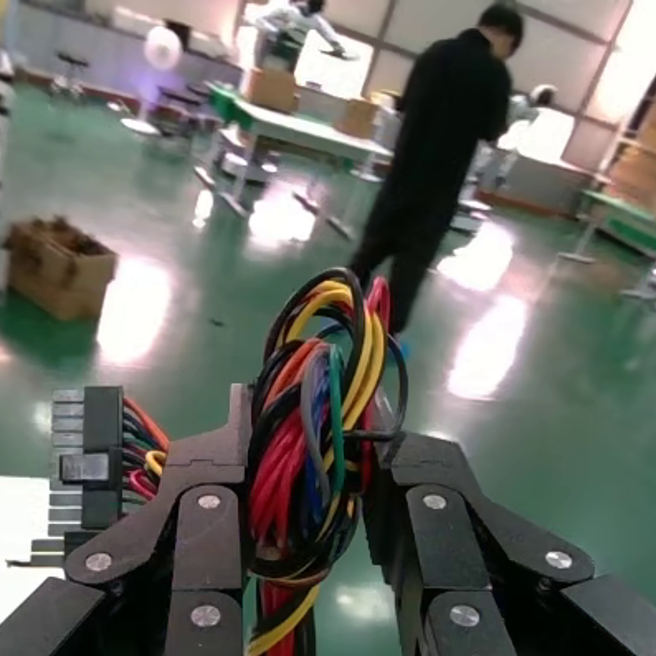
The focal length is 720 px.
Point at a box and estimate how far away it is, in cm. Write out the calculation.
Pixel: (271, 86)
Edge pixels: (243, 88), (296, 92)
Apparent size = √((296 - 243)² + (92 - 88)²) = 53 px
True size ≈ 35.6 cm
Distance = focal length × true size / apparent size = 720 × 35.6 / 53 = 483.6 cm
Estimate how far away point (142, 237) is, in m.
3.991
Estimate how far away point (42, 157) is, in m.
4.577
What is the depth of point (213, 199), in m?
5.006
